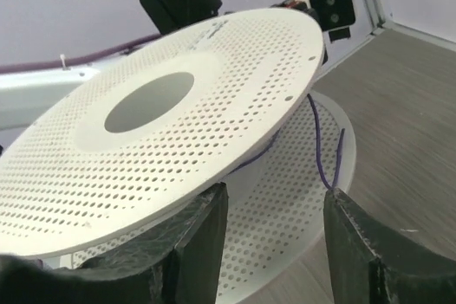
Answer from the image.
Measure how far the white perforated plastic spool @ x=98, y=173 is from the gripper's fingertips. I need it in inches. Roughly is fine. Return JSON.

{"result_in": 3}

